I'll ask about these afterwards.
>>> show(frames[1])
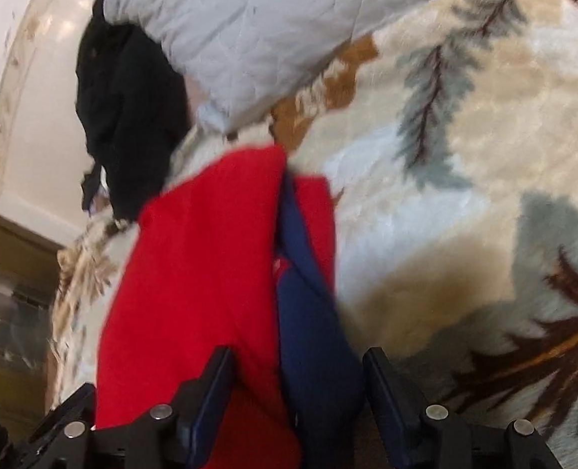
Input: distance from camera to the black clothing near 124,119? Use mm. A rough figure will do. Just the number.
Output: 402
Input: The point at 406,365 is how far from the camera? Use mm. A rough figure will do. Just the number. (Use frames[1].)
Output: 111
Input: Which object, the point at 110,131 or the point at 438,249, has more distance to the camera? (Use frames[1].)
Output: point at 110,131
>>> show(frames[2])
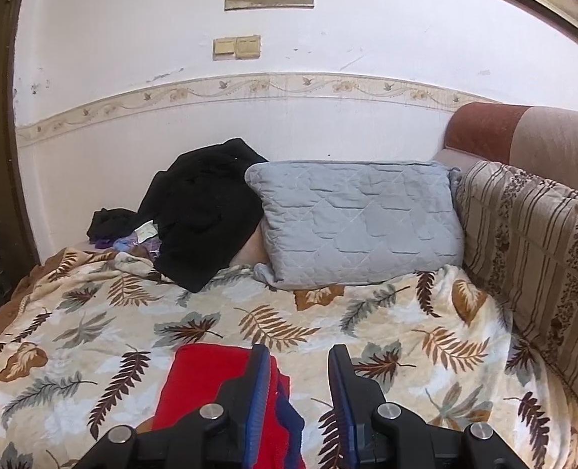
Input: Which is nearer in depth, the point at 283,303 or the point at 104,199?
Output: point at 283,303
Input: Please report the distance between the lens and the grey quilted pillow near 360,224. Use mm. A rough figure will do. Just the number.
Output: 769
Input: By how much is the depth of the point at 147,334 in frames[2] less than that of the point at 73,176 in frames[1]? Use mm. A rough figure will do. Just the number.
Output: 340
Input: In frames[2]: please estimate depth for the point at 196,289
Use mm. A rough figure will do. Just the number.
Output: 741
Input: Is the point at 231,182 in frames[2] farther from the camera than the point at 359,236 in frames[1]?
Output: yep
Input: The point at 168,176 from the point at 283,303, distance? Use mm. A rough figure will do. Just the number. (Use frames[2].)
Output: 610
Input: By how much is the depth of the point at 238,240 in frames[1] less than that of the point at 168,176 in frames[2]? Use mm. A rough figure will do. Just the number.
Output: 829
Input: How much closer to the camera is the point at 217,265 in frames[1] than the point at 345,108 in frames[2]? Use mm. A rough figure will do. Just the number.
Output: 897
